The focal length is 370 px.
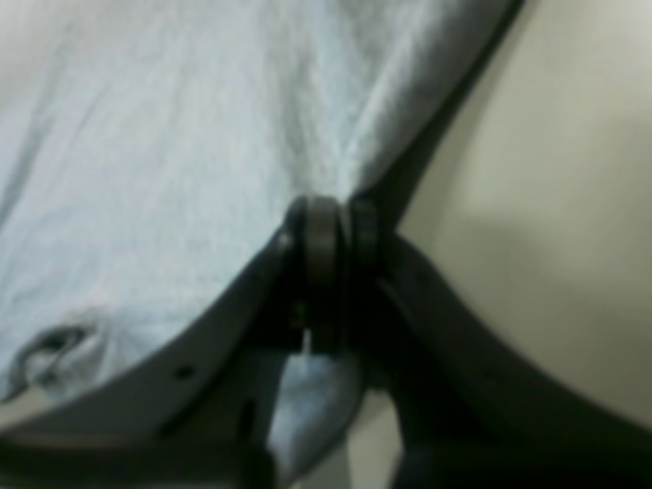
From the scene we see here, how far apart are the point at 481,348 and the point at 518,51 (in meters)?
0.080

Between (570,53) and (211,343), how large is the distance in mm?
105

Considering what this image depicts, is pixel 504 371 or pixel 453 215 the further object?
pixel 453 215

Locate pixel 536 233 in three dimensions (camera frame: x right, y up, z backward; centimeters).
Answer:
(5.2, 0.3, -9.1)

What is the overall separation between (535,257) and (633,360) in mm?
29

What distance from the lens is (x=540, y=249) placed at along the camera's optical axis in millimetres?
90

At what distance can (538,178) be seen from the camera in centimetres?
9.1

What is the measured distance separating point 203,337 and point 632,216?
9.4cm

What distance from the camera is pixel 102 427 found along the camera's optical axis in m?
0.048

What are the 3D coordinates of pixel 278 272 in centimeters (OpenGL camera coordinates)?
(-1.1, -0.6, -8.6)

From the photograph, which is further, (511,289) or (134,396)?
(511,289)

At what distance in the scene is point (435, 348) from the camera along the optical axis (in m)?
0.063

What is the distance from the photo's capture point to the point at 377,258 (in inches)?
3.60

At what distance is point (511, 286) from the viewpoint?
9.3cm

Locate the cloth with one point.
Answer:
(125, 170)

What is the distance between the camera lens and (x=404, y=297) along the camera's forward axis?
7.6 cm

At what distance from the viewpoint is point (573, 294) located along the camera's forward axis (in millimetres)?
86
